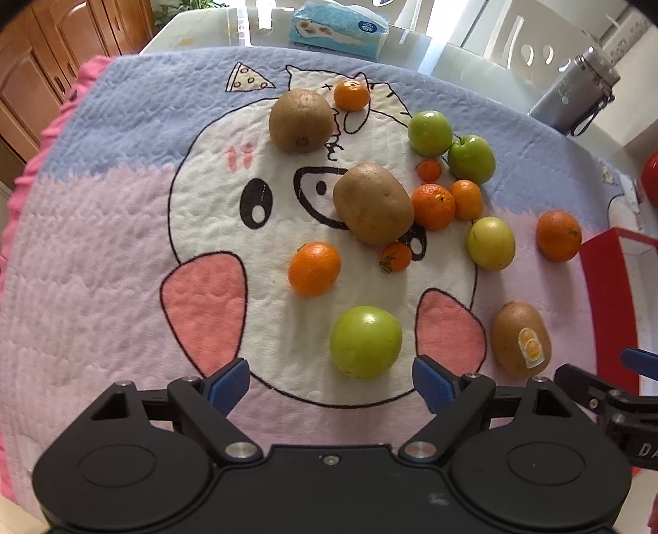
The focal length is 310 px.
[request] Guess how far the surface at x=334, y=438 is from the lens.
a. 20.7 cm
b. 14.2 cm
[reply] a. 20.7 cm
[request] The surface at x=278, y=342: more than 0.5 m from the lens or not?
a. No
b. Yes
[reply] a. No
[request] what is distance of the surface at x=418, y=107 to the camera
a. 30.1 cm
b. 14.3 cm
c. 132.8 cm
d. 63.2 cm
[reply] a. 30.1 cm
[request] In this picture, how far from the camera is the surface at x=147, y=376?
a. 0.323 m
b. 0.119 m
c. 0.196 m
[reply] c. 0.196 m
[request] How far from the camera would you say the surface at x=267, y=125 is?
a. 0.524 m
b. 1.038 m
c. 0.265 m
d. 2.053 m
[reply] c. 0.265 m
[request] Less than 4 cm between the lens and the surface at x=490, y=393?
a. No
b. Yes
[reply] a. No
